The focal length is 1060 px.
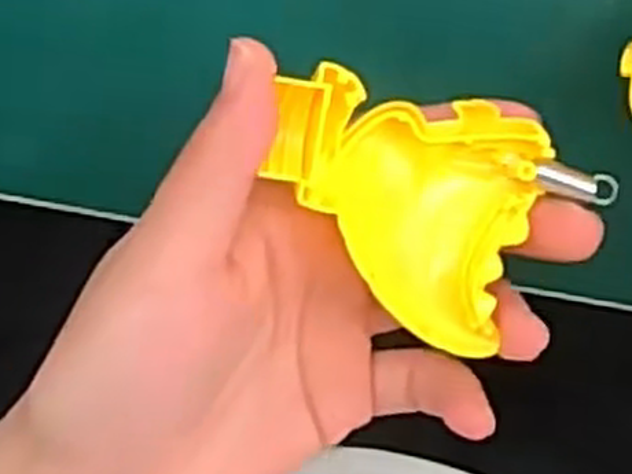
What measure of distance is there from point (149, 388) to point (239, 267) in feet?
0.109

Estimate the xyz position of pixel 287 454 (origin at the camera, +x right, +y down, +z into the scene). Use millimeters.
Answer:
(-7, 55, 274)

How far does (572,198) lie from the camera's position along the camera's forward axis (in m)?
0.243

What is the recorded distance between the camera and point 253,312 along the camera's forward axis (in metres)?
0.252

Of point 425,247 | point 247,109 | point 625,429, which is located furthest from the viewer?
point 625,429

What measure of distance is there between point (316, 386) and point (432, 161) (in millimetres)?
65

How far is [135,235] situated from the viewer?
9.44 inches

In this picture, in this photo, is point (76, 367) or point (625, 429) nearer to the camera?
point (76, 367)

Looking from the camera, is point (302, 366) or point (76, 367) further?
point (302, 366)

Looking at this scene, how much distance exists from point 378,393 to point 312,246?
0.142 ft

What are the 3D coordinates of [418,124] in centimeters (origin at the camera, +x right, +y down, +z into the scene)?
(2.5, -2.8, 25.7)

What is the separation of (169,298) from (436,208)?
68 millimetres

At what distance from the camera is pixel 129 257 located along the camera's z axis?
0.782ft

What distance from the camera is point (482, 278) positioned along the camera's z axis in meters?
0.249

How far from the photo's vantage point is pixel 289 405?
10.66 inches

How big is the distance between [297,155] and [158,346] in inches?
2.06

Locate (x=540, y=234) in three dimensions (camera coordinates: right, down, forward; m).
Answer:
(0.053, -0.001, 0.246)

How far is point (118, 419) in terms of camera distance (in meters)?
0.238

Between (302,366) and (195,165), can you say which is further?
(302,366)

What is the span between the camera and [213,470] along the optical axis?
26.3 centimetres

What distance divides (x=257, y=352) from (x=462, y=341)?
0.050m

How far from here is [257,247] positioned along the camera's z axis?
251mm

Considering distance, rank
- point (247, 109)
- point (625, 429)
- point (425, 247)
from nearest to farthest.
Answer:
1. point (247, 109)
2. point (425, 247)
3. point (625, 429)
